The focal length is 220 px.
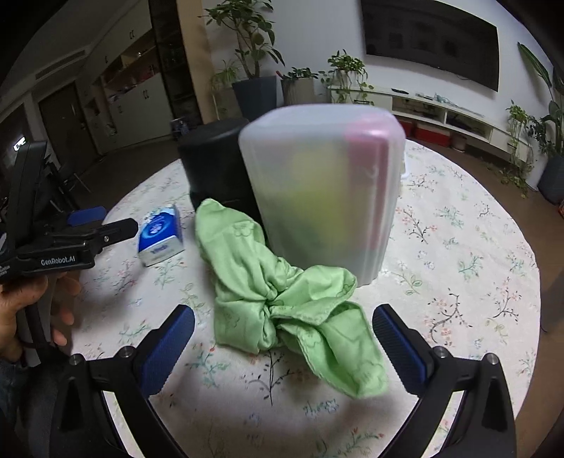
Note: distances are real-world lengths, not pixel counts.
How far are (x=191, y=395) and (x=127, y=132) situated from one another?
156.71 inches

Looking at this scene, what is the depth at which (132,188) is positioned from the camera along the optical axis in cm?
153.7

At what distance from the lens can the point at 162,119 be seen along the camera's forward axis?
2190 mm

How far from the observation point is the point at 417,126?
4.651ft

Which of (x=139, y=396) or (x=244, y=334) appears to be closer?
(x=139, y=396)

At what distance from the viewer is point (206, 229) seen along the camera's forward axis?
136 millimetres

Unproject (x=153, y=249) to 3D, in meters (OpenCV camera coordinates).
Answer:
(-0.138, 0.005, 0.202)

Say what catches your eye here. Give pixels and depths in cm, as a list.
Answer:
- frosted plastic container (324, 190): 12.0 cm
- black canister (219, 169): 15.9 cm
- crumpled green cloth (282, 303): 12.2 cm

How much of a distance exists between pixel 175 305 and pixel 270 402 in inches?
4.67

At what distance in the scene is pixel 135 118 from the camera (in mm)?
2282

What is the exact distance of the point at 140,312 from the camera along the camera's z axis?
172 mm

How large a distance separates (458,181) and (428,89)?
6.296 ft

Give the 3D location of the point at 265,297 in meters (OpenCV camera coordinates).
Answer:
(-0.009, 0.029, 0.117)

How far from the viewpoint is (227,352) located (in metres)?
0.144

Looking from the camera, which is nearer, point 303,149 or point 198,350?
point 303,149

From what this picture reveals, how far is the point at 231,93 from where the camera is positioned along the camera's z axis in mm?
1883

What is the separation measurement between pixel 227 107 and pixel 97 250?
99.19 inches

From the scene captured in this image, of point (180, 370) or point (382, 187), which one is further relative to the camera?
point (180, 370)
